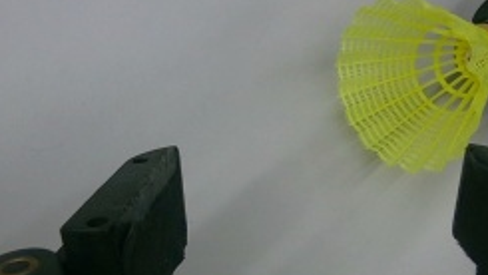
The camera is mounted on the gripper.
Could you tell me whether the yellow shuttlecock located at (423, 60) would fit into a gap 100 mm wide? Reply YES or NO. YES
